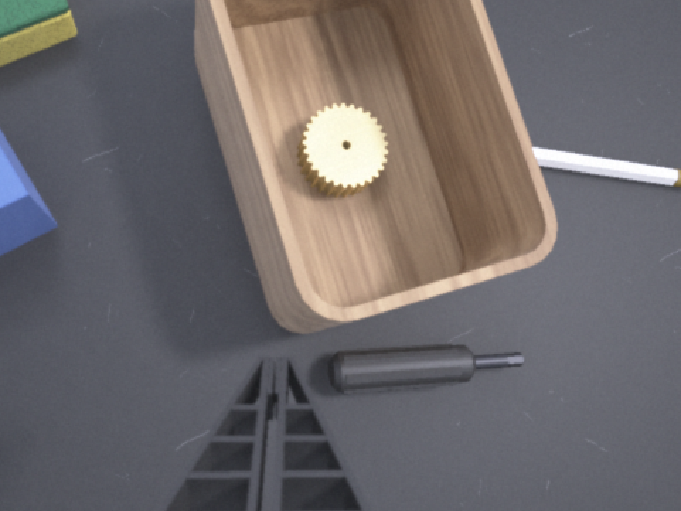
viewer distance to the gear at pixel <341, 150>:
33 cm
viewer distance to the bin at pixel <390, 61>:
37 cm
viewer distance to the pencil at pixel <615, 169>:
38 cm
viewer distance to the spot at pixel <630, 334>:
38 cm
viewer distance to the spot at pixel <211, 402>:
31 cm
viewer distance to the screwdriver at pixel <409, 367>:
32 cm
